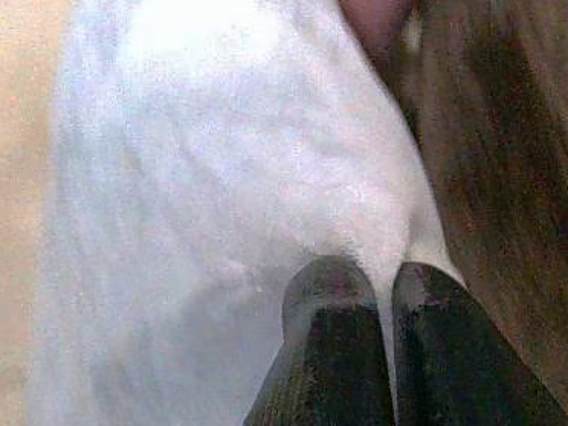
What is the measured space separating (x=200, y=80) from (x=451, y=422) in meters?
0.111

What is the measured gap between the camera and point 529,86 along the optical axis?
174mm

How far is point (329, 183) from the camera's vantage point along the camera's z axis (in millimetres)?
111

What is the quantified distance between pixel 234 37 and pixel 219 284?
0.227 feet

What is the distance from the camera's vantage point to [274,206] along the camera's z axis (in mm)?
114

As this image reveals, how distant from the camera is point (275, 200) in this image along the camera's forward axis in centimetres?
11.4

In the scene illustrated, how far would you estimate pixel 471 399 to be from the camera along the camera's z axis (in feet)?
0.207

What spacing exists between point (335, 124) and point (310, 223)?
0.094ft

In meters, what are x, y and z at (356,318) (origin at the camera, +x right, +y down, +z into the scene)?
(0.009, 0.013, 0.077)

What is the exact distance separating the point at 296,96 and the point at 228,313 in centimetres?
4.9

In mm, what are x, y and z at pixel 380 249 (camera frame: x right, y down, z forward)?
(16, 6, 97)

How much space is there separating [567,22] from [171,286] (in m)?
0.127

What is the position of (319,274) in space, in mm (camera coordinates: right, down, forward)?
(5, 9, 90)

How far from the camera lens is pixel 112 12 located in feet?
0.645

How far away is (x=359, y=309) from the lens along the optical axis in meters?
0.079

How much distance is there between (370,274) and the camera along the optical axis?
0.310 ft

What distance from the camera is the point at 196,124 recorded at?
0.471ft
